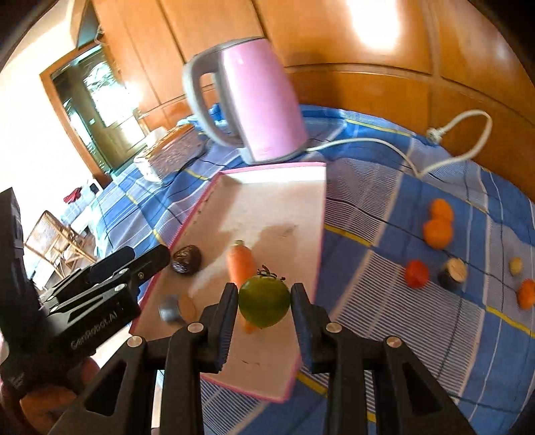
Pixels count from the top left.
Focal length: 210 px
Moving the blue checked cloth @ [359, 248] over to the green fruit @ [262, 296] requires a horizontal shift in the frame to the left.
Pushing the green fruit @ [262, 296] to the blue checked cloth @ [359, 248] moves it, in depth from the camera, farther
